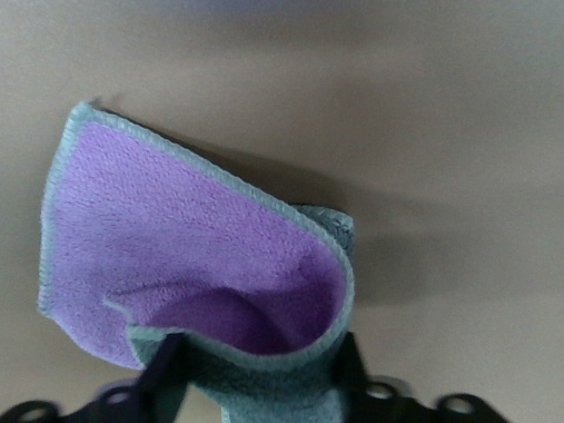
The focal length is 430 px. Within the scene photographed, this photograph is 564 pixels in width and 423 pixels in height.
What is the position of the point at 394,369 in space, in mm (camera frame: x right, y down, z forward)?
(57, 80, 220)

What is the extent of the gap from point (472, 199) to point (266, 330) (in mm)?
96

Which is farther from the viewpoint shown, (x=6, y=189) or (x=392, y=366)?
(x=392, y=366)

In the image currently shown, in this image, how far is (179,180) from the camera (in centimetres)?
16.5

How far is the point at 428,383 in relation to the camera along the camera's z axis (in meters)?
0.222

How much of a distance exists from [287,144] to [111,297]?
0.104m

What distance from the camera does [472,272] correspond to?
7.15 inches

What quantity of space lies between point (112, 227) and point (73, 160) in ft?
0.100

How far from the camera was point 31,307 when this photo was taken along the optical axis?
0.227 meters

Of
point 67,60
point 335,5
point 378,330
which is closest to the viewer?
point 335,5

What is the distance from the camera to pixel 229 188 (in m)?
0.160

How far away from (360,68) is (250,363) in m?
0.103

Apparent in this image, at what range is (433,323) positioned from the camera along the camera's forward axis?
7.87 inches

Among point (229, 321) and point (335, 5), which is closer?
point (335, 5)

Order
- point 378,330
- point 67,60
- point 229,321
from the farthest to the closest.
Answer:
point 378,330, point 229,321, point 67,60

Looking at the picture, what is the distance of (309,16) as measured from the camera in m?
0.135

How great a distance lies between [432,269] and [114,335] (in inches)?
5.61

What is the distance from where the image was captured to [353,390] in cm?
11.9

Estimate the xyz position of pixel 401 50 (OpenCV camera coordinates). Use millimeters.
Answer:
(39, -52, 137)

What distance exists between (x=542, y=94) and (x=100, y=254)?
0.178m

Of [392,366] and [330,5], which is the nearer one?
[330,5]

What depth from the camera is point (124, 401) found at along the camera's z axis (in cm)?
11.5

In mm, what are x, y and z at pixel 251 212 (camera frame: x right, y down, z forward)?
(-11, 0, 160)
